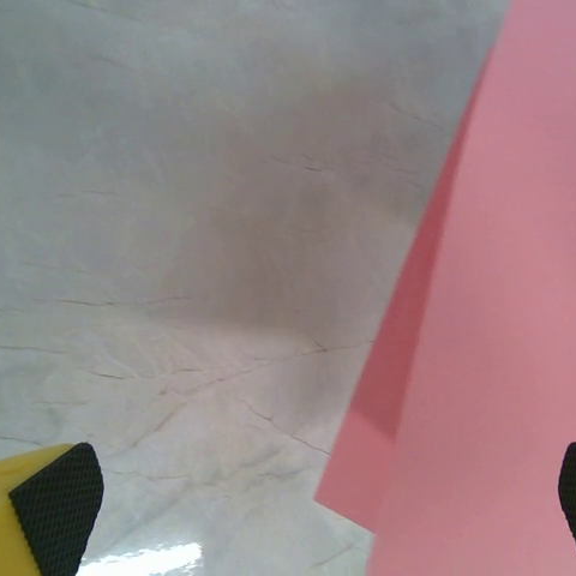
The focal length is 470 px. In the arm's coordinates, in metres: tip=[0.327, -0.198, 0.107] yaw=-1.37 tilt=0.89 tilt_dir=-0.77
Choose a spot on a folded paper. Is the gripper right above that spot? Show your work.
Folded paper: pixel (547, 300)
Going straight down, the gripper lands at: (135, 397)
Gap right in the picture ≈ 0.084 m
Gap up in the picture ≈ 0.031 m
Picture right, in the arm's axes = (cos(yaw), sin(yaw)) = (cos(-1.37), sin(-1.37)) = (0.199, -0.980)
Picture up, in the arm's axes = (-sin(yaw), cos(yaw)) = (0.980, 0.199)
Move = gap right × picture right + gap up × picture up = 0.084 × (0.199, -0.980) + 0.031 × (0.980, 0.199) = (0.047, -0.076) m
Goal = tip + move = (0.327, -0.198) + (0.047, -0.076) = (0.374, -0.274) m
Length of the move = √(0.047² + (-0.076)²) = 0.089 m
Lined up (within 0.02 m)? 0.089 ≥ 0.02, so no
